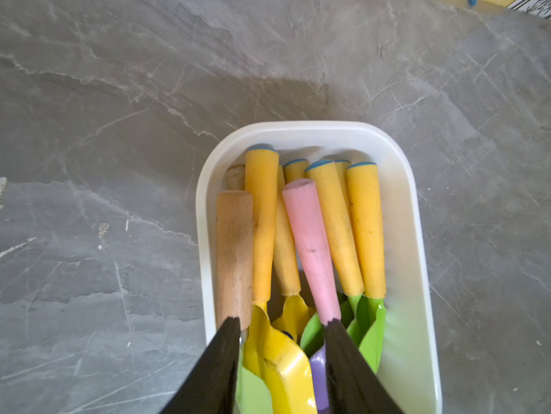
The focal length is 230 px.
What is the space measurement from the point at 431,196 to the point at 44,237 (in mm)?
367

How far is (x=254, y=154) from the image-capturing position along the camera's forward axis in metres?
0.164

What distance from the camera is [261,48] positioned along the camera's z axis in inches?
8.68

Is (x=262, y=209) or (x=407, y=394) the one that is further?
(x=407, y=394)

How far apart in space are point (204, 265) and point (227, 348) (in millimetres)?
67

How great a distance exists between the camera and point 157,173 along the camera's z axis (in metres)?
0.191

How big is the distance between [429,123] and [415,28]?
0.371 ft

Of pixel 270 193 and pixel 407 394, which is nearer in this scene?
pixel 270 193

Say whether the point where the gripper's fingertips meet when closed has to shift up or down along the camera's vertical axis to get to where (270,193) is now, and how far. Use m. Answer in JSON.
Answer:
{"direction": "up", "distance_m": 0.057}

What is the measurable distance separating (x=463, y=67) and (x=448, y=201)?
17.1cm

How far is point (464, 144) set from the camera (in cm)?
28.8

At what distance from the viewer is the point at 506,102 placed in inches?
12.43

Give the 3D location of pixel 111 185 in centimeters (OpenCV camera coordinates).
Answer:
(-12.9, -1.6, 18.1)

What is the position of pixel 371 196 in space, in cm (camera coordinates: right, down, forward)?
(7.6, -0.8, 18.3)

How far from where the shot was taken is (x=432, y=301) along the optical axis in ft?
0.860

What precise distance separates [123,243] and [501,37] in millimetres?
530

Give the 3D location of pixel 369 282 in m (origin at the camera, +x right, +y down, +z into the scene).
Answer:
(0.075, 0.056, 0.183)

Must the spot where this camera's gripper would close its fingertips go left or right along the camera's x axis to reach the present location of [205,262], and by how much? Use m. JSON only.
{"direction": "left", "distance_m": 0.042}

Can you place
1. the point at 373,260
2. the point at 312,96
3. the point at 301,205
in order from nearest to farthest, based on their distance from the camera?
1. the point at 301,205
2. the point at 373,260
3. the point at 312,96

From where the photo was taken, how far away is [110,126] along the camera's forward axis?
0.183 metres

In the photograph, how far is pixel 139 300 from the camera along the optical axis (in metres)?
0.184

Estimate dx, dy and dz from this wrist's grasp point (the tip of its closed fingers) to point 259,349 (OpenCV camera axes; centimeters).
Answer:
(-1.2, 4.0, 5.9)

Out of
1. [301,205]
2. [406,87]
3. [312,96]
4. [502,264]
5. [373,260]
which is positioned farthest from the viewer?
[502,264]

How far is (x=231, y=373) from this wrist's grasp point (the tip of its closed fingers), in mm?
22

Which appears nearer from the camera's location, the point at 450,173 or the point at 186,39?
the point at 186,39

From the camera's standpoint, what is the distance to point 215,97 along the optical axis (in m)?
0.206

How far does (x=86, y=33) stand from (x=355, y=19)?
0.260 meters
